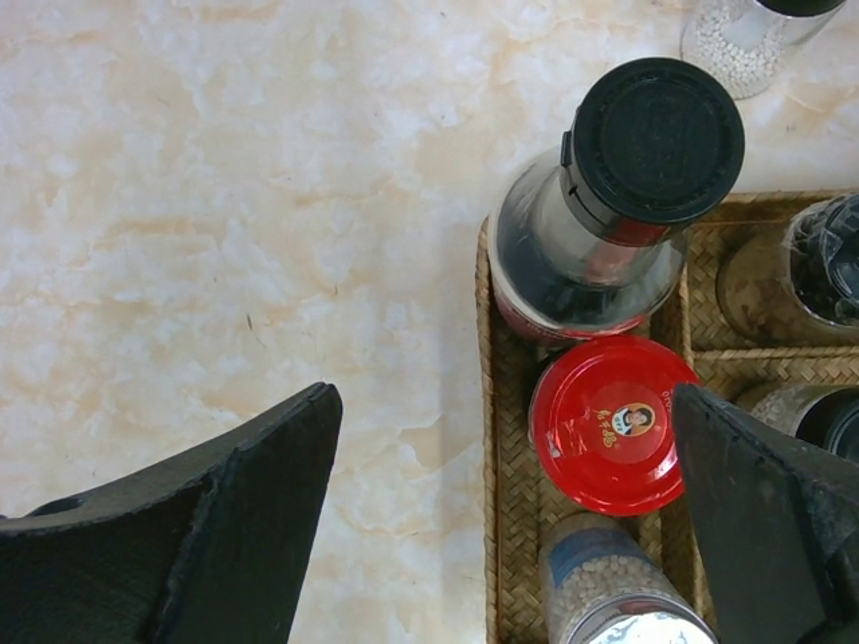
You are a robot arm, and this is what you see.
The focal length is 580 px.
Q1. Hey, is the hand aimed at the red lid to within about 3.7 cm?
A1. no

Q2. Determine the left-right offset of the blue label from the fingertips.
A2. right 4.6 cm

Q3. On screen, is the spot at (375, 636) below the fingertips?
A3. yes

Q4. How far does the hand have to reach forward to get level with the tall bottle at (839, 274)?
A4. 9.1 cm

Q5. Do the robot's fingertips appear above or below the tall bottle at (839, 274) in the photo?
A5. below

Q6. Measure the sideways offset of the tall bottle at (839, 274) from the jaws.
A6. right 14.2 cm

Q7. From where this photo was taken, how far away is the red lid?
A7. 21.1 cm

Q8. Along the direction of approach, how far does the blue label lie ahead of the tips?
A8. 1.7 cm

